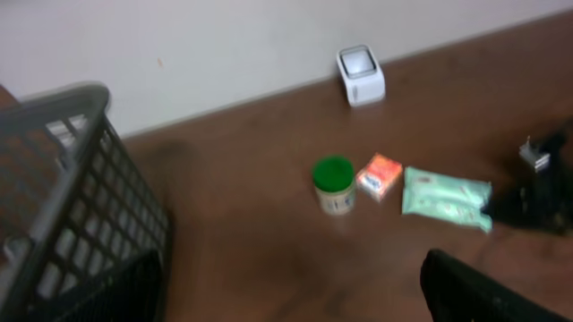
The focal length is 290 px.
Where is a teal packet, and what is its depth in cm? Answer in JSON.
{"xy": [464, 191], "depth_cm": 46.2}
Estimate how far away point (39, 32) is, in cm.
59.2
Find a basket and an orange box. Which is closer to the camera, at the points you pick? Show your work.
Basket: at (84, 219), depth ≈ 30.1 cm
Orange box: at (377, 177), depth ≈ 50.5 cm
Comparison: 30.1 < 50.5
Closer: basket
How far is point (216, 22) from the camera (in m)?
0.640
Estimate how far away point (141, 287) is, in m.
0.085
